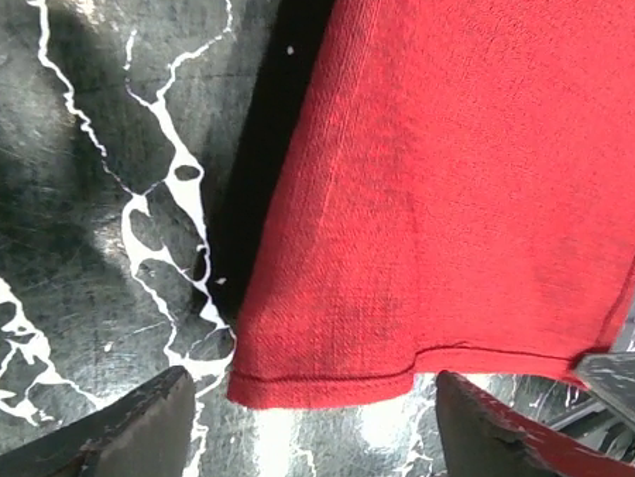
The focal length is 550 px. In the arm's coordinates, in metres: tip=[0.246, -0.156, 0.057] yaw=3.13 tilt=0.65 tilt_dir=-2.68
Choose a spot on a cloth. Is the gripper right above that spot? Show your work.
Cloth: pixel (507, 120)
Going straight down, the gripper lands at: (285, 346)
Offset right in the image ≈ 0.107 m
Offset up in the image ≈ 0.046 m
Image right, in the arm's axes = (cos(yaw), sin(yaw)) = (cos(3.13), sin(3.13)) = (-1.000, 0.012)
Image up, in the arm's axes = (-sin(yaw), cos(yaw)) = (-0.012, -1.000)
Move = offset right × image right + offset up × image up = 0.107 × (-1.000, 0.012) + 0.046 × (-0.012, -1.000) = (-0.108, -0.045) m
Goal = tip + move = (0.246, -0.156) + (-0.108, -0.045) = (0.138, -0.201) m
Distance to move = √((-0.108)² + (-0.045)²) = 0.117 m
Lined up (within 0.02 m)? 0.117 ≥ 0.02, so no
